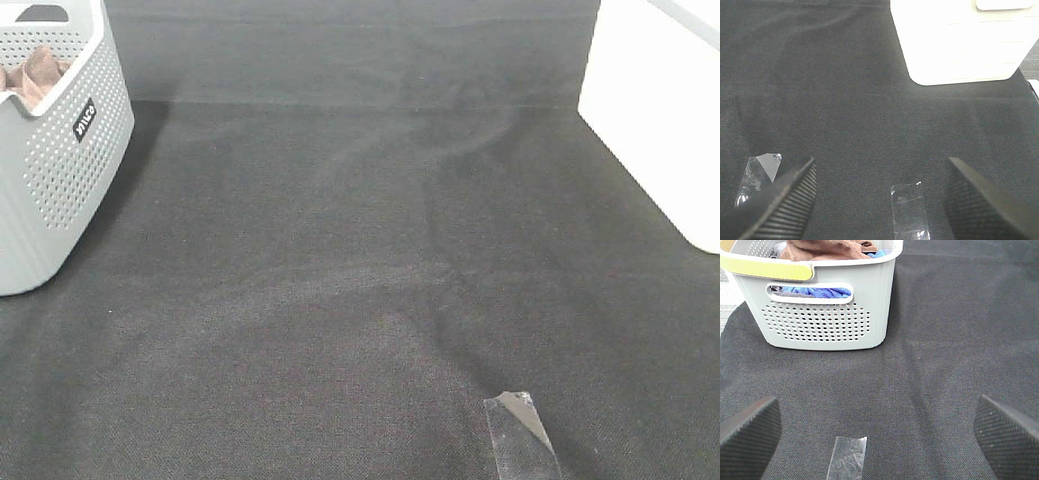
Give me the range from the camera to the white box seen at (959, 45).
1: 0.89 m
2: 4.14 m
3: 0.41 m
4: 1.92 m
Answer:
3
Is point (729, 72) farther from the camera than point (846, 178), or is it the other way around?
1: point (846, 178)
2: point (729, 72)
Answer:
2
So how far away from us is point (883, 109) in this picture?
1: 0.46 m
2: 0.30 m
Answer:
1
Estimate the distance from the camera to point (826, 117).
1: 0.21 m
2: 0.45 m
3: 0.31 m
4: 0.65 m
Answer:
2
